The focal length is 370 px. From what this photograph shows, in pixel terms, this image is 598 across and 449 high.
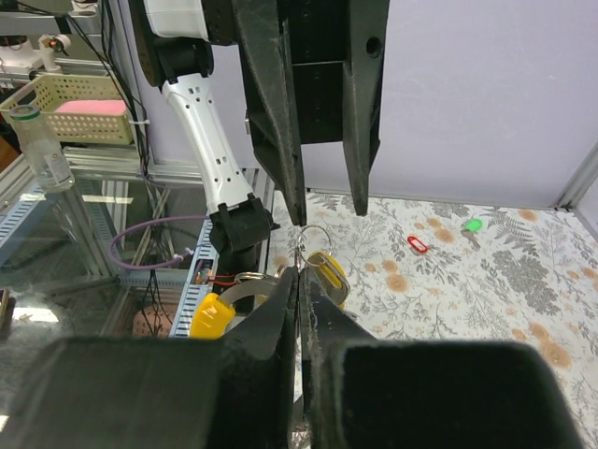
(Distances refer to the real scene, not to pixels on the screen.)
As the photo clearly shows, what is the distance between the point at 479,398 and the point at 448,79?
79.9cm

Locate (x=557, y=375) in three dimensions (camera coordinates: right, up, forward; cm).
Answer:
(38.5, -22.2, 54.6)

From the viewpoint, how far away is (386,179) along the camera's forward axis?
0.883 meters

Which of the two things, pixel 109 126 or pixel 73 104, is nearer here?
pixel 109 126

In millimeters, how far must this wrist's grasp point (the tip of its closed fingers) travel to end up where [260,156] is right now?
97

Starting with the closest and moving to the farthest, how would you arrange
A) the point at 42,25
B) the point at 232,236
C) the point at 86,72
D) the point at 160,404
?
the point at 160,404 → the point at 232,236 → the point at 42,25 → the point at 86,72

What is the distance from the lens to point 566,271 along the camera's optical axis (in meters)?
0.709

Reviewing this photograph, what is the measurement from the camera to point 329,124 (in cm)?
22.0

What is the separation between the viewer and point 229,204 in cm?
52.8

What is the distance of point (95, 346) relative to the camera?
0.034m

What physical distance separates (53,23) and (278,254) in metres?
0.563

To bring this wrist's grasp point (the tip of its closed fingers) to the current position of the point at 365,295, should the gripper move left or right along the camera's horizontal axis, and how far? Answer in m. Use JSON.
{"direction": "right", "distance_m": 0.109}

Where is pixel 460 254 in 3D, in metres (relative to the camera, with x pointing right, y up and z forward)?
(0.310, -0.051, 0.716)

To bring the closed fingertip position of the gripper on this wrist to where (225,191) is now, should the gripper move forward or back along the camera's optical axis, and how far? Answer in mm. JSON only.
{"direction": "forward", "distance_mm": 376}

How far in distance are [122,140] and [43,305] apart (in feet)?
1.508

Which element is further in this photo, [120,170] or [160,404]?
[120,170]

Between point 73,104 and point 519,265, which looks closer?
point 519,265

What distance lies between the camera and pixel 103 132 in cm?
86.9

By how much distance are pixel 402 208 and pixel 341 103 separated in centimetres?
63.0

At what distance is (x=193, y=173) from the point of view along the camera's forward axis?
83.8 centimetres

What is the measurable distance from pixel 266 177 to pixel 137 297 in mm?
392

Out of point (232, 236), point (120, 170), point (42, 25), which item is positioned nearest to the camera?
point (232, 236)

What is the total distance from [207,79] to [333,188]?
457mm

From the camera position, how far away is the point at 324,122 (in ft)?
0.718

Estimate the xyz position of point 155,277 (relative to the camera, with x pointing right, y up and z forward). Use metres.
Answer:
(-0.251, -0.083, 0.623)

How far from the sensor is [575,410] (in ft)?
1.676

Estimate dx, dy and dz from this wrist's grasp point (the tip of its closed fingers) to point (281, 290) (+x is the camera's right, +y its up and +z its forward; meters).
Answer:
(-0.006, -0.001, -0.035)
